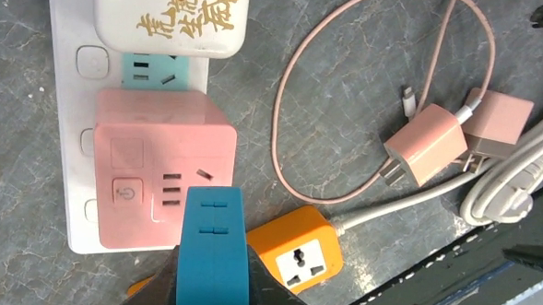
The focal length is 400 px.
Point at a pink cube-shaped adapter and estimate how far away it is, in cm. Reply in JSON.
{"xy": [165, 134], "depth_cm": 16.1}
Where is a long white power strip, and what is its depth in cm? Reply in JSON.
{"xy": [89, 64], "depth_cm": 19.6}
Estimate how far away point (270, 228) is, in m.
0.295
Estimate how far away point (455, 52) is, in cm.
27.6
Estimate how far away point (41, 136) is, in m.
0.236
